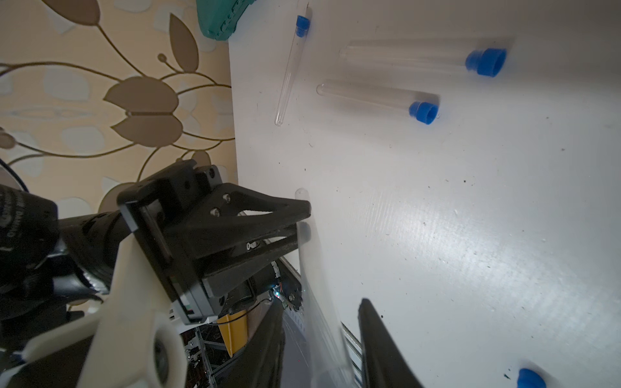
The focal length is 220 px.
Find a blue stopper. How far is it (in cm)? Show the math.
Pixel: (423, 111)
Opposite edges: (411, 105), (436, 116)
Apparent size = sqrt((436 - 411)^2 + (116 - 105)^2) = 27 px
Real size: about 2.3 cm
Distance = focal length * real size / apparent size = 220 * 2.3 / 27 = 18.7 cm
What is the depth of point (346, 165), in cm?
27.8
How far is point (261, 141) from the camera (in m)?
0.441
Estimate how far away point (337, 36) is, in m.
0.251
